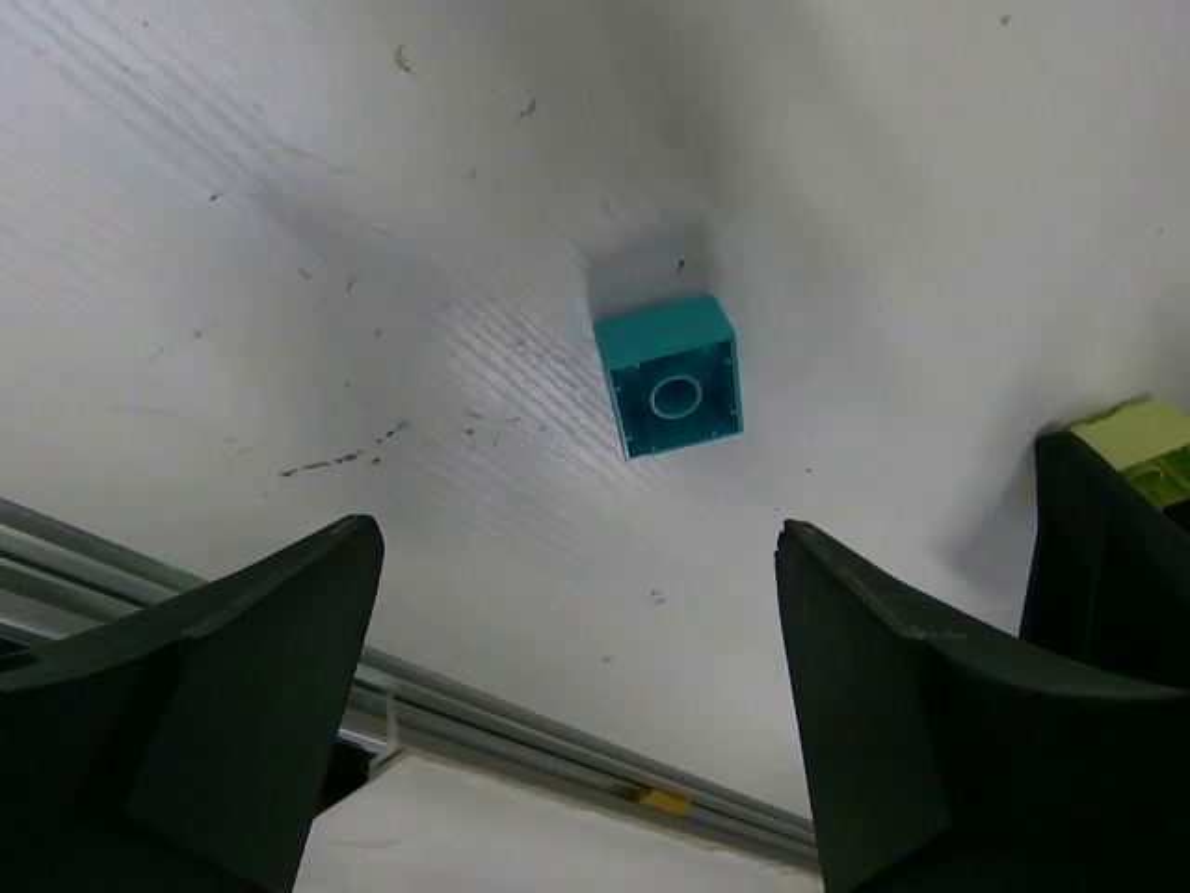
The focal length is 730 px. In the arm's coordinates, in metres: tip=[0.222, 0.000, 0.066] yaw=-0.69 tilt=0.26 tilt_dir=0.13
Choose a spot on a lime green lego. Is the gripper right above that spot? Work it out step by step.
Lime green lego: pixel (1142, 436)
Where the gripper would land: (534, 374)
Error right in the picture ≈ 0.184 m
Error up in the picture ≈ -0.030 m
Picture right, in the arm's axes = (cos(yaw), sin(yaw)) = (cos(-0.69), sin(-0.69)) = (0.771, -0.637)
Picture up, in the arm's axes = (-sin(yaw), cos(yaw)) = (0.637, 0.771)
Move = error right · picture right + error up · picture up = 0.184 · (0.771, -0.637) + (-0.030) · (0.637, 0.771) = (0.123, -0.140) m
Target = tip + move = (0.222, 0.000) + (0.123, -0.140) = (0.345, -0.140) m
Length of the move = √(0.123² + (-0.140)²) = 0.186 m
Lined up (within 0.02 m)? 0.186 ≥ 0.02, so no
